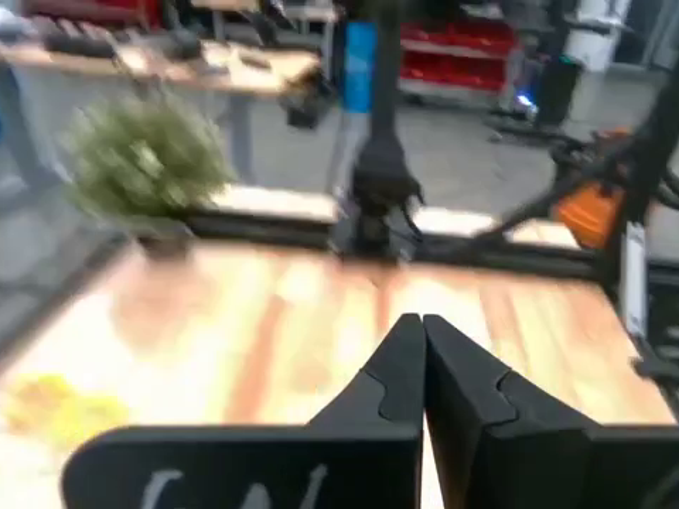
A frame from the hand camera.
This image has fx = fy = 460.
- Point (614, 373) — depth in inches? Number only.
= 20.4
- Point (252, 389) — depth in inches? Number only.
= 19.2
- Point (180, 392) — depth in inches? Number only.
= 19.0
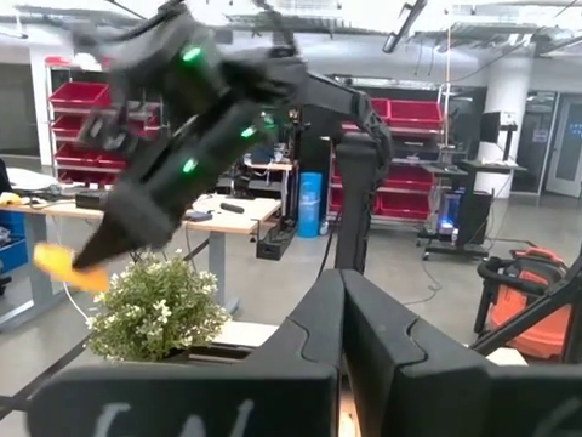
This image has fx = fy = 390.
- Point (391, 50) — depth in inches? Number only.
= 189.2
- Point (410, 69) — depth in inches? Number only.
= 190.7
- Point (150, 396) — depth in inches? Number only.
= 1.4
